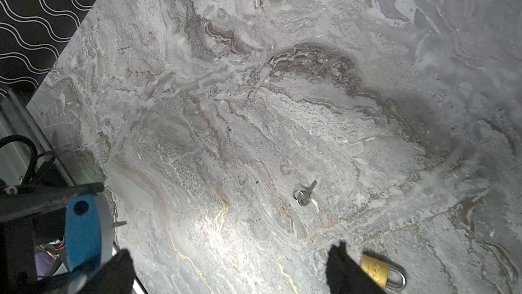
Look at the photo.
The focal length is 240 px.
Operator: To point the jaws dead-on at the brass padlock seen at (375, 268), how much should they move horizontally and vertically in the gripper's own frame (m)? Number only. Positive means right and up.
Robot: 0.152, -0.144
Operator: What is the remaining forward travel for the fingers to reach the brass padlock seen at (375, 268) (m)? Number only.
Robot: 0.094
